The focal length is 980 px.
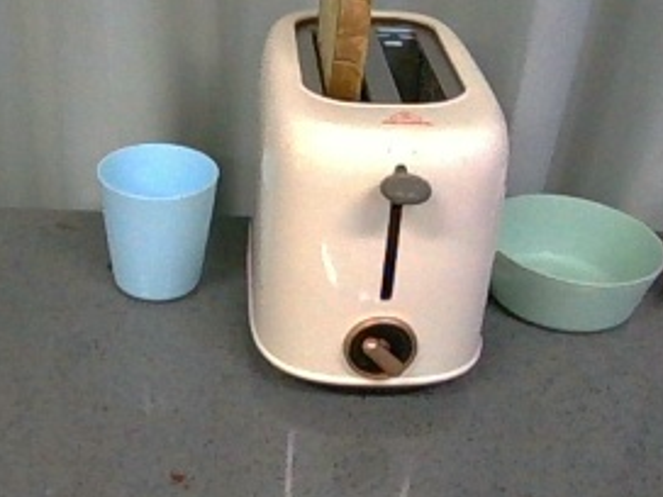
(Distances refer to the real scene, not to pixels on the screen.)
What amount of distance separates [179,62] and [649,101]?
340mm

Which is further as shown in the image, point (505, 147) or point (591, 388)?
point (591, 388)

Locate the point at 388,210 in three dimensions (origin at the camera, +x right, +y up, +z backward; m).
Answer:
(0.027, 0.019, -0.494)

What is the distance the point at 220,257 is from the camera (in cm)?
69.1

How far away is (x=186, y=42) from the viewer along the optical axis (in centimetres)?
69.9

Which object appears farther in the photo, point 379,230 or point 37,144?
point 37,144

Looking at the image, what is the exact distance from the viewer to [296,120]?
1.638ft

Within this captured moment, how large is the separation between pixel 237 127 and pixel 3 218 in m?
0.19

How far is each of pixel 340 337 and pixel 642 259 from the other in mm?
253

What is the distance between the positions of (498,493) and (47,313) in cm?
29.8

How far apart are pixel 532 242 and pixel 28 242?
0.37 meters

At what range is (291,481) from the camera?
499 millimetres

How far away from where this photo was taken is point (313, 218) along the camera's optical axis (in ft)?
1.65

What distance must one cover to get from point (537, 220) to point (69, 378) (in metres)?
0.36

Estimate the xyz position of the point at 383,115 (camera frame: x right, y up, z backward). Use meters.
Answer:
(0.025, 0.067, -0.500)

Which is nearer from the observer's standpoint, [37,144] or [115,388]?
[115,388]

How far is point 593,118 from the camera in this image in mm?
761

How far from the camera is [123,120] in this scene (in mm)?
693

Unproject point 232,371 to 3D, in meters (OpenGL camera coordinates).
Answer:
(-0.059, -0.073, -0.576)

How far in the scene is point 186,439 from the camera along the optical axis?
519mm

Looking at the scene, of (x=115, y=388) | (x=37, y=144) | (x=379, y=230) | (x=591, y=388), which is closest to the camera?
(x=379, y=230)

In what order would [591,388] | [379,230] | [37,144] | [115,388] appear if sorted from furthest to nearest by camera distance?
[37,144] → [591,388] → [115,388] → [379,230]

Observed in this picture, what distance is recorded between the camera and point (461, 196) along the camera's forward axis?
498 millimetres
